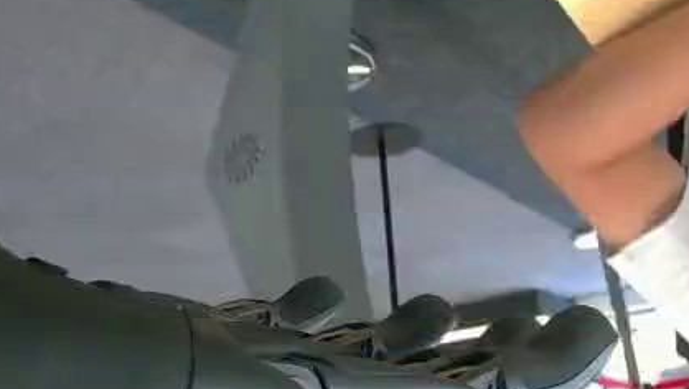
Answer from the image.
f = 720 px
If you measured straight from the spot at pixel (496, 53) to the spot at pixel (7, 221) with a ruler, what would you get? 2.10 m
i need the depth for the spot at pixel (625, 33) 0.51 m
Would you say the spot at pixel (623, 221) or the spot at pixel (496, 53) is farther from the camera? The spot at pixel (496, 53)
